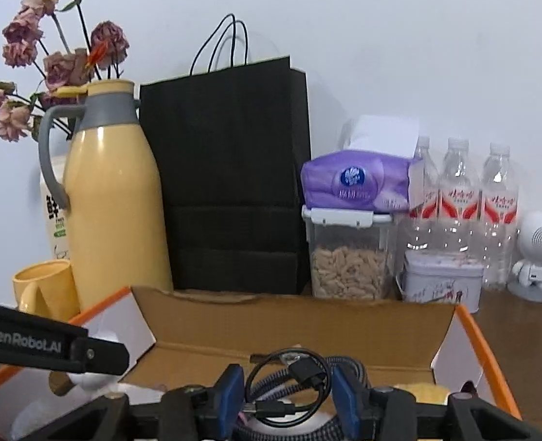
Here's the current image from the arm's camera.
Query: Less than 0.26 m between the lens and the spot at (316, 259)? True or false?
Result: false
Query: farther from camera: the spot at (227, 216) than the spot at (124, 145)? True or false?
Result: true
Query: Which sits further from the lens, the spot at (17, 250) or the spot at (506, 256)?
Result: the spot at (17, 250)
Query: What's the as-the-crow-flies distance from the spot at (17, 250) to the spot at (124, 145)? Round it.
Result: 0.69 m
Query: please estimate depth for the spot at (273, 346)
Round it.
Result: 0.33 m
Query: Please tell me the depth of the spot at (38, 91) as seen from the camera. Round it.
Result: 0.53 m
